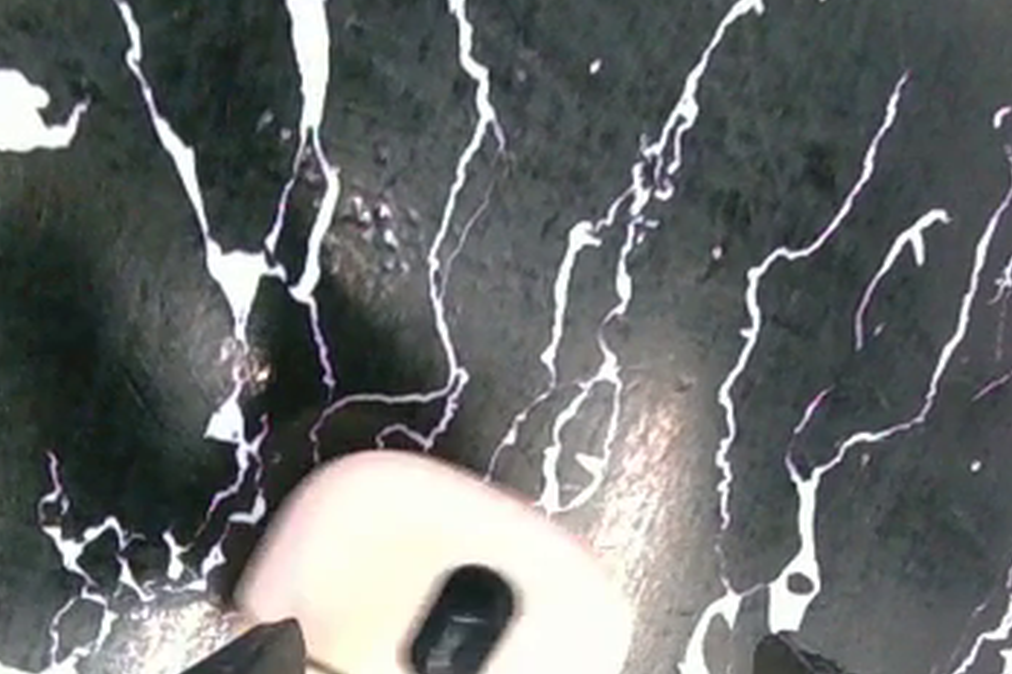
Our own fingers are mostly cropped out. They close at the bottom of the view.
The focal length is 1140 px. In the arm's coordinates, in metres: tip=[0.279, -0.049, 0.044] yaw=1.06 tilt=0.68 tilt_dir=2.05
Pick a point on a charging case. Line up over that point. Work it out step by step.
Charging case: at (434, 634)
Going straight down, the gripper lands at: (500, 621)
Error right in the picture ≈ -0.009 m
Error up in the picture ≈ 0.000 m
Picture right, in the arm's axes = (cos(yaw), sin(yaw)) = (cos(1.06), sin(1.06)) = (0.489, 0.872)
Picture up, in the arm's axes = (-sin(yaw), cos(yaw)) = (-0.872, 0.489)
Move = error right × picture right + error up × picture up = -0.009 × (0.489, 0.872) + 0.000 × (-0.872, 0.489) = (-0.004, -0.008) m
Goal = tip + move = (0.279, -0.049) + (-0.004, -0.008) = (0.275, -0.057) m
Length of the move = √((-0.004)² + (-0.008)²) = 0.009 m
Lined up before moving (within 0.02 m)? 0.009 < 0.02, so yes
